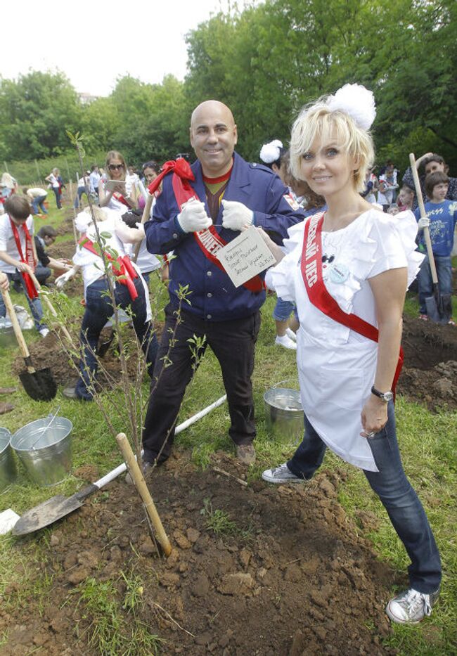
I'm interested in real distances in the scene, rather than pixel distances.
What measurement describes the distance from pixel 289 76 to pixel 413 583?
20186 millimetres

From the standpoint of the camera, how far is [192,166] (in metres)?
2.56

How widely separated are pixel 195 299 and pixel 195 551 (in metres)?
1.45

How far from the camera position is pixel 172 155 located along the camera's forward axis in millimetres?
32781

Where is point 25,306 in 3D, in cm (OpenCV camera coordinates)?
(-360, -39, 707)

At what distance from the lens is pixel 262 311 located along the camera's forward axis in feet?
19.3

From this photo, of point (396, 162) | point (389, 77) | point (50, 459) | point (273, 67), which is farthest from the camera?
point (273, 67)

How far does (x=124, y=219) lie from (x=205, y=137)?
9.83 feet

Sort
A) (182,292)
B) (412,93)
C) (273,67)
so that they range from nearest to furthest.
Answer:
1. (182,292)
2. (412,93)
3. (273,67)

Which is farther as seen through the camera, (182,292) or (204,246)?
(204,246)

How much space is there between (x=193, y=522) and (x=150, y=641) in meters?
0.63

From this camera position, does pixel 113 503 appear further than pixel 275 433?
No

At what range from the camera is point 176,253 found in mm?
2545

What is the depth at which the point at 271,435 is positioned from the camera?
3289 mm

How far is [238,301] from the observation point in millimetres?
2514

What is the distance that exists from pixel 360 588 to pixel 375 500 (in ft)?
2.52

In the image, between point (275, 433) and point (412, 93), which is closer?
point (275, 433)

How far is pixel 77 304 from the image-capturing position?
249 inches

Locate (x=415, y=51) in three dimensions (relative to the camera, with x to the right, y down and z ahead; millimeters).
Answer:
(4139, -6127, 8828)

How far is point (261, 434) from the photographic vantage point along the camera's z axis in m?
3.32

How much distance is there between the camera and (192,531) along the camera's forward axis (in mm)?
2289

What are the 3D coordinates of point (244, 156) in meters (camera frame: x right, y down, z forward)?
(0.92, -9.96, 23.12)

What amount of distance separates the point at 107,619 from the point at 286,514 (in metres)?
1.09
